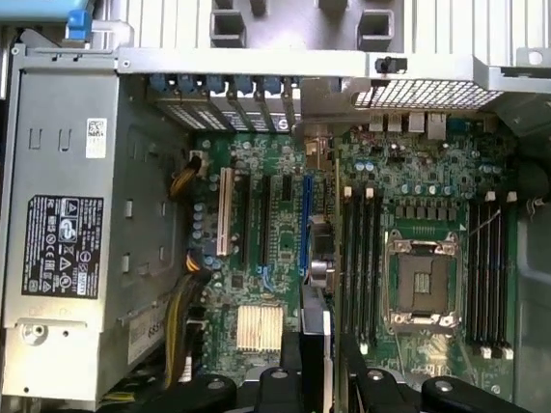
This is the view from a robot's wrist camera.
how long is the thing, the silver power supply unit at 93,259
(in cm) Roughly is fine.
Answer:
21
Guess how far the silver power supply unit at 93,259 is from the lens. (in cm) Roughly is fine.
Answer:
24
